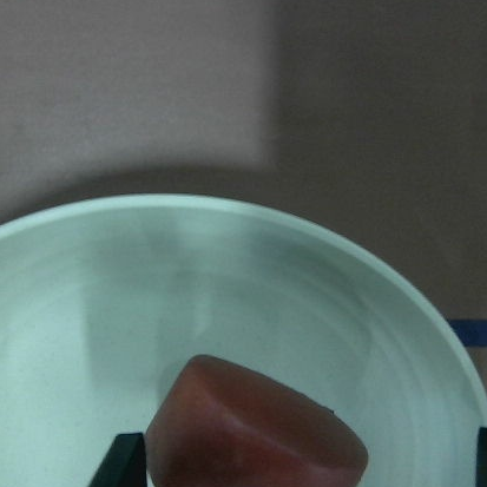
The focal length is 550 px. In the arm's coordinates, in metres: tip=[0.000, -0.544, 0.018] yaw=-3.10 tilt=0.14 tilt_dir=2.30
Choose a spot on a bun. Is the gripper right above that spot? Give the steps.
Bun: at (256, 453)
Spot straight below the gripper: (307, 445)
Error right in the image: about -0.017 m
Error up in the image: about 0.010 m
Image right, in the arm's axes = (cos(yaw), sin(yaw)) = (cos(-3.10), sin(-3.10)) = (-0.999, -0.042)
Image up, in the arm's axes = (-sin(yaw), cos(yaw)) = (0.042, -0.999)
Move = error right * image right + error up * image up = -0.017 * (-0.999, -0.042) + 0.010 * (0.042, -0.999) = (0.017, -0.009) m
Goal = tip + move = (0.000, -0.544) + (0.017, -0.009) = (0.017, -0.553) m
Length of the move = sqrt(0.017^2 + (-0.009)^2) = 0.019 m
Lined up (within 0.02 m)? 0.019 < 0.02, so yes
